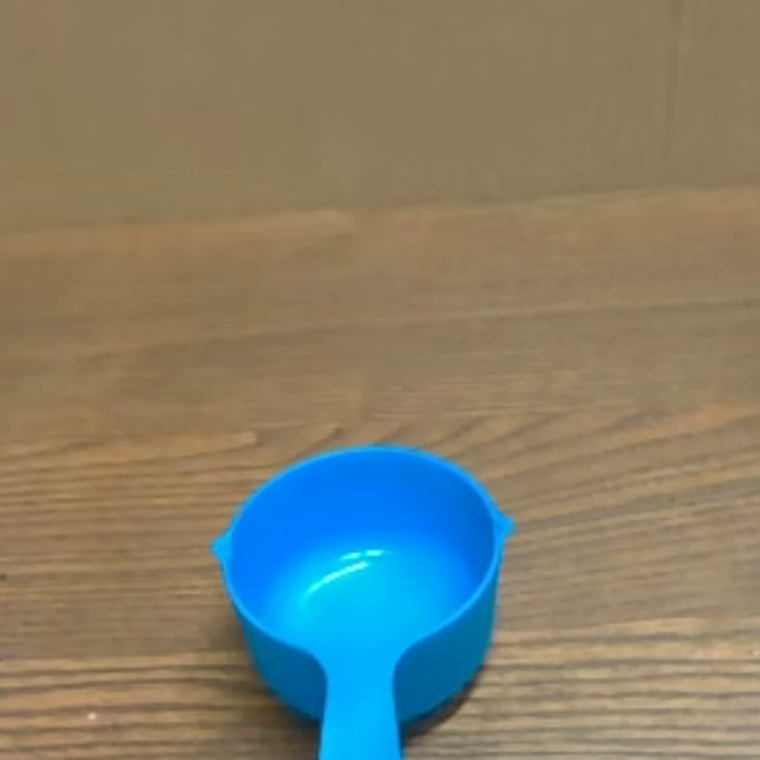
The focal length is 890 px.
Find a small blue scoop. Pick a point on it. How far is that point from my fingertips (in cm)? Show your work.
Where the fingertips would meet: at (411, 626), depth ≈ 9.5 cm
Small blue scoop: at (358, 546), depth ≈ 31.9 cm
Ahead = object depth - fingertip depth = 31.9 - 9.5 = 22.4 cm
Right of the fingertips ≈ -2.1 cm
Down from the fingertips ≈ 5.0 cm
Straight-line distance = √(ahead² + right² + down²) = √(22.4² + (-2.1)² + 5.0²) = 23.0 cm
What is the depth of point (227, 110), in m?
0.587
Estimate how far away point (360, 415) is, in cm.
40.8
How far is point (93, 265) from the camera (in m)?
0.567
